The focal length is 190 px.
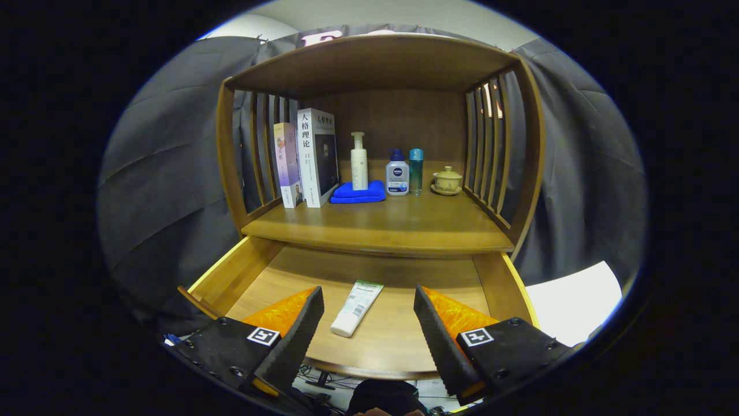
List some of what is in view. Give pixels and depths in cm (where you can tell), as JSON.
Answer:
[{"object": "drawer", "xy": [398, 341], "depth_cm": 22.1}, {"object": "white pump bottle", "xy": [359, 161], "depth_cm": 47.3}, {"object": "white sheet", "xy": [571, 303]}, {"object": "white tube", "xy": [357, 308], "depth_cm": 26.7}, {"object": "slim teal bottle", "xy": [415, 172], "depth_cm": 47.1}, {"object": "folded blue cloth", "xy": [359, 193], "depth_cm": 45.4}]

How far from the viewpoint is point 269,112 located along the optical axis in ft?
1.19

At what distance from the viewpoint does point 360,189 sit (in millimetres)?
502

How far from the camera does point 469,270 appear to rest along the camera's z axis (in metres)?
0.36

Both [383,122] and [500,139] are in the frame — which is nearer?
[500,139]

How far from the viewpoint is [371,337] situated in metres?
0.23

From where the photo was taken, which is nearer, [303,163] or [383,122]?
[303,163]

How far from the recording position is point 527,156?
198mm

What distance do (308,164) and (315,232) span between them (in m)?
0.18

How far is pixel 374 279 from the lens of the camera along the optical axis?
1.180 feet

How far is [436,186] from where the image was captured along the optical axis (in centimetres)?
50.1

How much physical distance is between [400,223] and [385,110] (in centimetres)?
40.9

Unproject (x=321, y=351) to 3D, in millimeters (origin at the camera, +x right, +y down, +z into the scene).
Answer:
(-78, 231, 203)

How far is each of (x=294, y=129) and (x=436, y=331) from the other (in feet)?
1.64

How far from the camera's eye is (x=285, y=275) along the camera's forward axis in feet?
1.21

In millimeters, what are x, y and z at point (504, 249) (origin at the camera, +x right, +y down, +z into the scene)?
(209, 62, 247)

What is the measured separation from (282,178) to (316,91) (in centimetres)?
33.0

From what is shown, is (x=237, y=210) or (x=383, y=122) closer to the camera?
(x=237, y=210)
